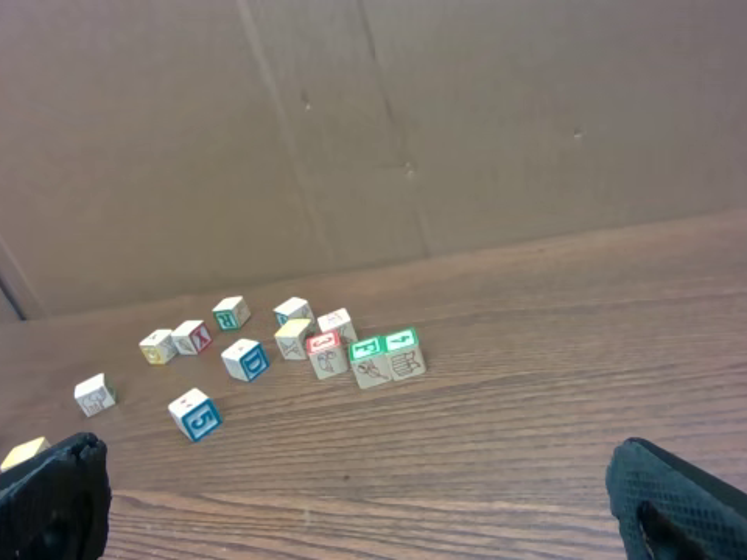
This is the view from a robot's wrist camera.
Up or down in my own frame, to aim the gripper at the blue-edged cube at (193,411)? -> Move down.
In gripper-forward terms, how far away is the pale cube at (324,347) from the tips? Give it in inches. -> 12.8 inches or so.
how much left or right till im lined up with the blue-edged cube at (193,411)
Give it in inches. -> Close to 6.2 inches to the left.
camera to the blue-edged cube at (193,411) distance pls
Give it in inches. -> It's about 17.3 inches away.
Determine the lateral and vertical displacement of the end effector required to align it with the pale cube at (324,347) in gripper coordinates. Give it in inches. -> Move 1.8 inches to the left and 7.1 inches down.
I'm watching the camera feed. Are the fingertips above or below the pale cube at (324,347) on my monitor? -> The fingertips appear below the pale cube at (324,347) in the picture.
